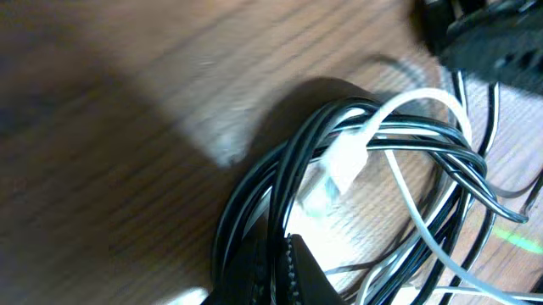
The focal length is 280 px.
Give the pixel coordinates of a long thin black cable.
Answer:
(280, 169)

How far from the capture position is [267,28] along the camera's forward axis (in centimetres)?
8.2

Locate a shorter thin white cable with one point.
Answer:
(422, 93)

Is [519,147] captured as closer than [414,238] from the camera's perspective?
No

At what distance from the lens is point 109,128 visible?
0.224ft

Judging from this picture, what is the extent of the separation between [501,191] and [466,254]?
0.05 meters

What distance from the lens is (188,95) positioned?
75mm

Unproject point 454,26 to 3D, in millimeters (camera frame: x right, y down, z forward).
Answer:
(63, -44, 94)

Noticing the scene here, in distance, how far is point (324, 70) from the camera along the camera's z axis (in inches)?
3.75

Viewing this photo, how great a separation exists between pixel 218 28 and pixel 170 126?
0.03 meters

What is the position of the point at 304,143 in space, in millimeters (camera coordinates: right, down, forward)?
(9, -3, 85)

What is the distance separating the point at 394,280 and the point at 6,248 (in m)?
0.15

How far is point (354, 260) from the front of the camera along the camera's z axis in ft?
0.42

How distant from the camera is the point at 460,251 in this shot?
0.585ft

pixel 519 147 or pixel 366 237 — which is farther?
pixel 519 147

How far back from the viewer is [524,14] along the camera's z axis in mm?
83

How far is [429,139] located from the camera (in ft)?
0.36

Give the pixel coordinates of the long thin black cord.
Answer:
(263, 181)

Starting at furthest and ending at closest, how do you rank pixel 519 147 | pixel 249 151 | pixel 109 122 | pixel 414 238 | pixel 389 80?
pixel 519 147 → pixel 414 238 → pixel 389 80 → pixel 249 151 → pixel 109 122

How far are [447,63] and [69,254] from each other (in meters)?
0.14
